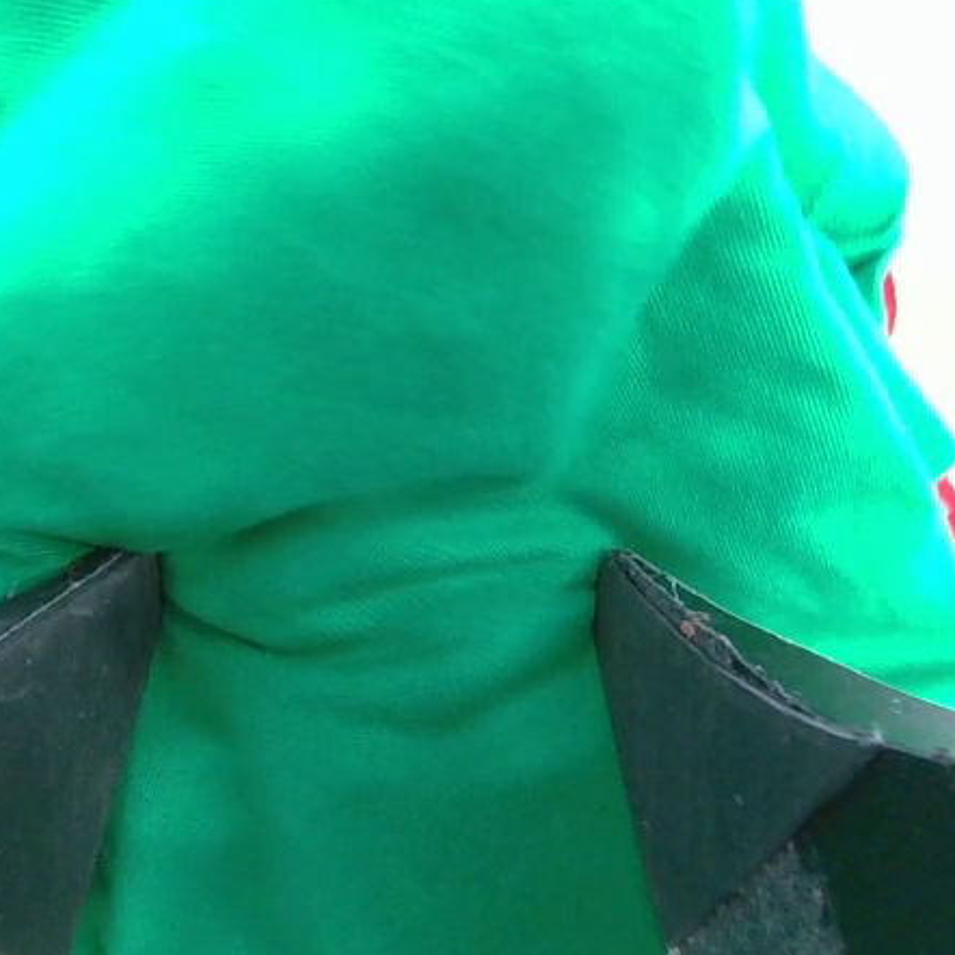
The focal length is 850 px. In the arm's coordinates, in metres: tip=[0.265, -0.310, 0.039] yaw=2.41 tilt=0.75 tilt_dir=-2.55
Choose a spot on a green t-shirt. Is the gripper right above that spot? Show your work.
Green t-shirt: at (377, 281)
Where the gripper would land: (371, 563)
Offset right in the image ≈ -0.005 m
Offset up in the image ≈ 0.048 m
Image right, in the arm's axes = (cos(yaw), sin(yaw)) = (cos(2.41), sin(2.41)) = (-0.744, 0.668)
Image up, in the arm's axes = (-sin(yaw), cos(yaw)) = (-0.668, -0.744)
Move = offset right × image right + offset up × image up = -0.005 × (-0.744, 0.668) + 0.048 × (-0.668, -0.744) = (-0.028, -0.039) m
New position = tip + move = (0.265, -0.310) + (-0.028, -0.039) = (0.237, -0.349) m
Distance to move = √((-0.028)² + (-0.039)²) = 0.048 m
Lined up (within 0.02 m)? 0.048 ≥ 0.02, so no
